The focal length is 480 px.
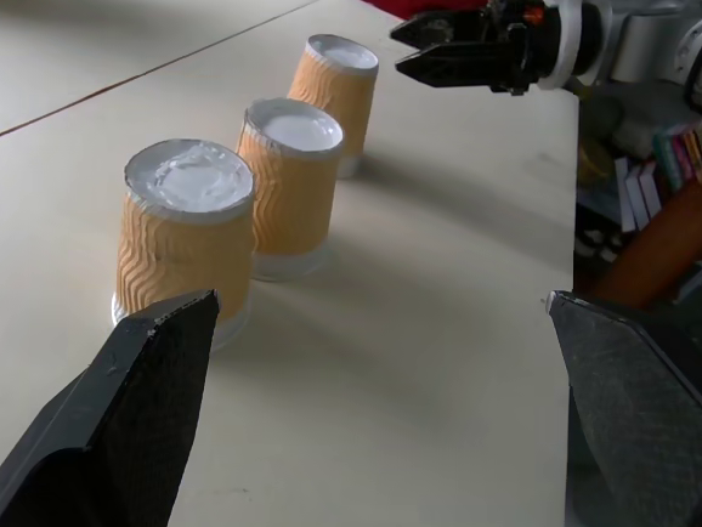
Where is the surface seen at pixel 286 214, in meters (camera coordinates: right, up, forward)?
(-0.035, 0.026, 0.261)

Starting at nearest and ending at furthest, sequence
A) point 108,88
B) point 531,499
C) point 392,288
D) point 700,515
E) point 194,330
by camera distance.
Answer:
point 700,515
point 194,330
point 531,499
point 392,288
point 108,88

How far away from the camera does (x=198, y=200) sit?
0.640ft

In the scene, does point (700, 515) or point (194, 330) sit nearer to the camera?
point (700, 515)

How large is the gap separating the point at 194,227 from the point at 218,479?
4.15 inches

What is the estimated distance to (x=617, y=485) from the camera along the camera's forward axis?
0.076 metres

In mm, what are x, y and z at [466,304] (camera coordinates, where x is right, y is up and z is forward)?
(77, -27, 322)

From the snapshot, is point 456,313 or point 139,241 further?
point 456,313

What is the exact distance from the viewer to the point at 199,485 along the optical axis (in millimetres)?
194

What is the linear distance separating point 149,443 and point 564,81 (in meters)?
0.354

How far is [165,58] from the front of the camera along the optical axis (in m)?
0.430

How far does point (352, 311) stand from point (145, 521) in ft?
0.727

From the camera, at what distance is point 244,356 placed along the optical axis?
0.243 m

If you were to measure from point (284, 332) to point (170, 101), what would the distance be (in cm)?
23.5

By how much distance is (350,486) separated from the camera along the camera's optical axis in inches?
8.40

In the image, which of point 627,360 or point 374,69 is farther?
point 374,69

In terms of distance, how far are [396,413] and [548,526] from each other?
0.089 m

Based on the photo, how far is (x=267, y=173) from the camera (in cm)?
24.6

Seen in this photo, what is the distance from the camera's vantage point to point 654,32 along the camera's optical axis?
31.8 centimetres

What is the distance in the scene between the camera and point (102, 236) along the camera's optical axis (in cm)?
26.8

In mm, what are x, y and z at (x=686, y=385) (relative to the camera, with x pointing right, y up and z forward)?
(44, -16, 63)

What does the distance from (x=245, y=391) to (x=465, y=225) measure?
0.760ft

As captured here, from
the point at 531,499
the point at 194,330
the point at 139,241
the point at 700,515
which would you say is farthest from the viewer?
the point at 531,499
